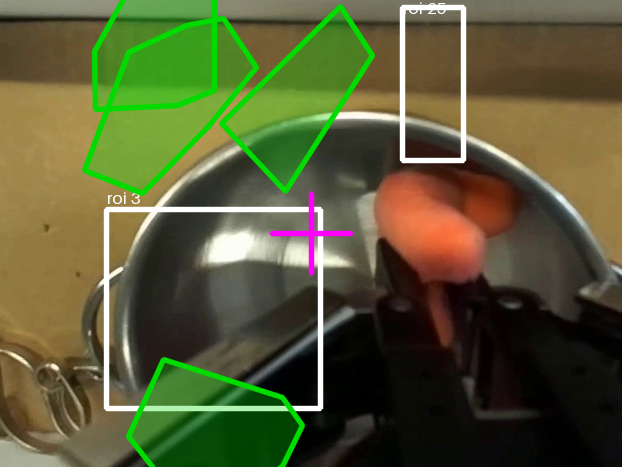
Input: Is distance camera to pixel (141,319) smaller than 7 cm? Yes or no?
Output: no
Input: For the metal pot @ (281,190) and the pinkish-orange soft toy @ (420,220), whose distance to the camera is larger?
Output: metal pot
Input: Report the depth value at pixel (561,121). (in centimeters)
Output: 17.7
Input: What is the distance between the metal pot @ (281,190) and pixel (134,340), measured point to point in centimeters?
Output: 6.0
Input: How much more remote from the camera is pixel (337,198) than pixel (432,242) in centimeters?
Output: 3.2
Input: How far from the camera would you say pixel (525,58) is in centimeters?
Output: 17.5
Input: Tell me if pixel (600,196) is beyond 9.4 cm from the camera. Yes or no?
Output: yes
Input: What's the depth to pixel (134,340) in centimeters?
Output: 17.0
